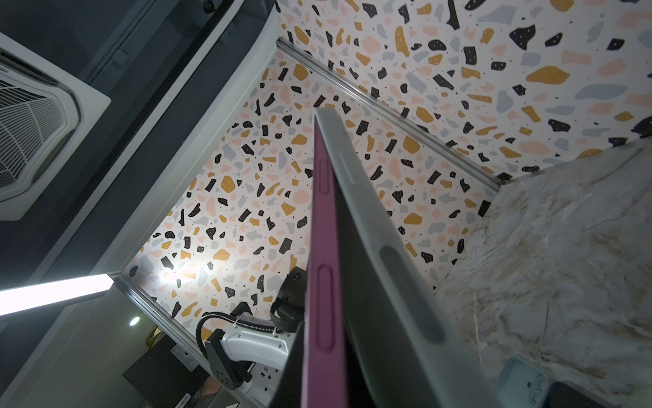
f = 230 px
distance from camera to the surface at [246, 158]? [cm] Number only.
91.1

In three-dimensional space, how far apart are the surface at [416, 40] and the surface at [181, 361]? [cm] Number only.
124.2

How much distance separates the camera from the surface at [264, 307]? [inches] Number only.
32.0

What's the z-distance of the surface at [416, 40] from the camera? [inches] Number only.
22.1

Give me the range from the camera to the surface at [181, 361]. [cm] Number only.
86.2

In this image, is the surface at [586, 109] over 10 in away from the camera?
Yes.

